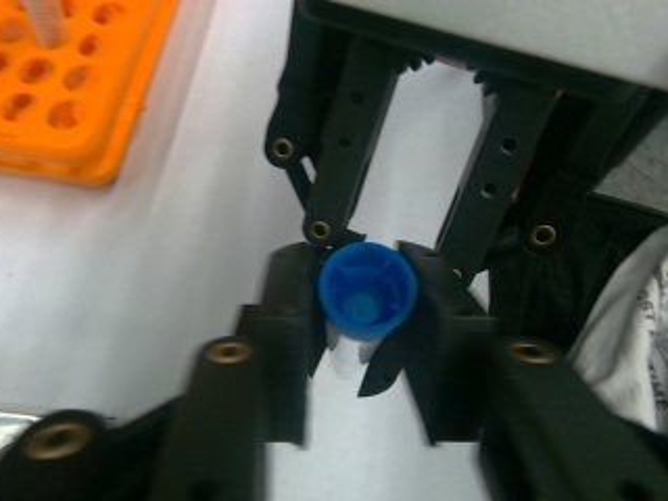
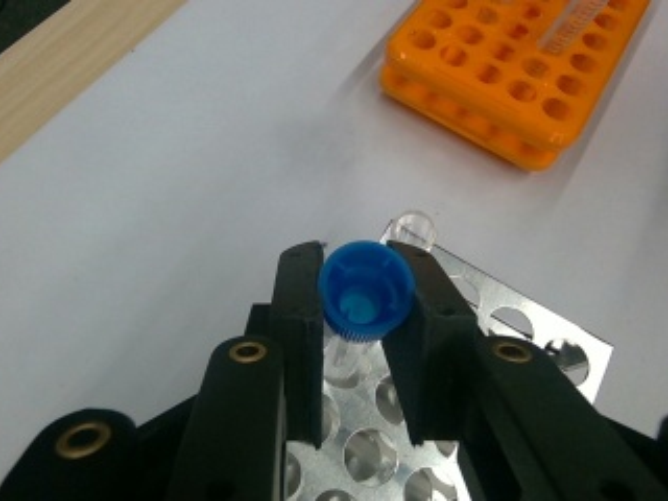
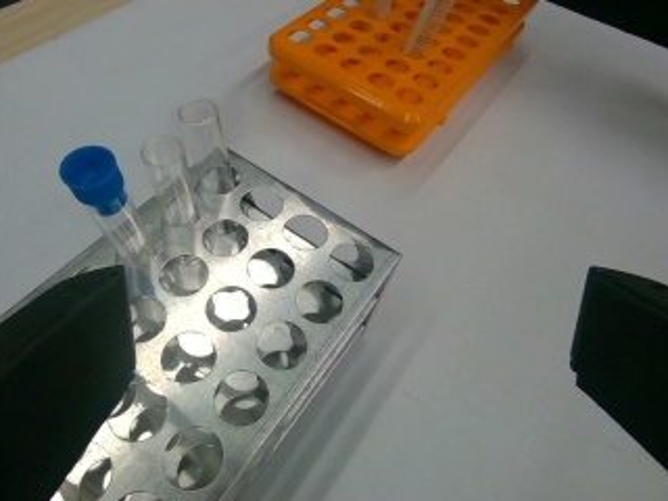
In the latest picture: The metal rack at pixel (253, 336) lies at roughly 16.2 centimeters from the camera.
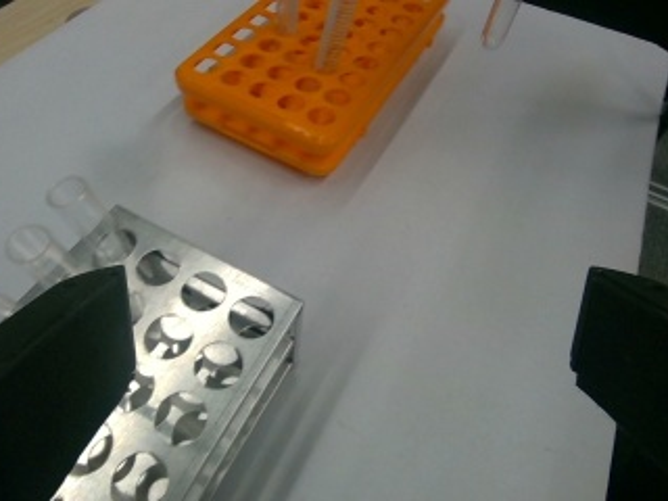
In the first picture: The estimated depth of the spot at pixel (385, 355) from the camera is 10.3 centimeters.
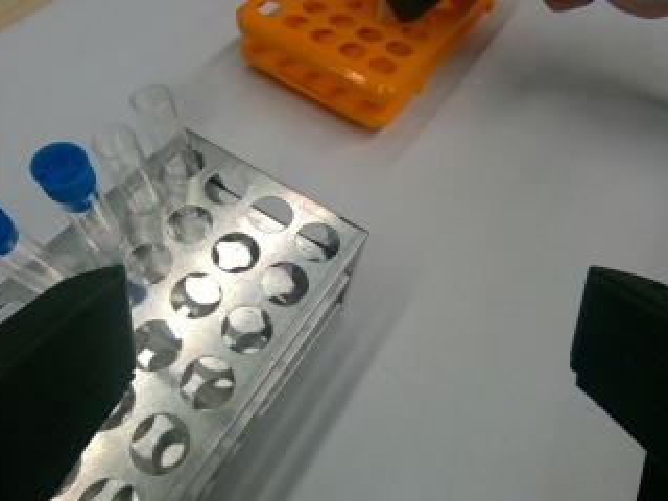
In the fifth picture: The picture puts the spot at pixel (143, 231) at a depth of 17.7 centimeters.
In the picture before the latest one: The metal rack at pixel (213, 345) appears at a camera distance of 17.5 centimeters.
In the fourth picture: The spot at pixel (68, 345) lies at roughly 6.5 centimeters from the camera.
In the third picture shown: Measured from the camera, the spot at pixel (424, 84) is 31.3 centimeters away.
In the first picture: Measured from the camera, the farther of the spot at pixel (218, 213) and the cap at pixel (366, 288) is the spot at pixel (218, 213).
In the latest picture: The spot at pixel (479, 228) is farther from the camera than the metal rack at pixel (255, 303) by 12.6 centimeters.
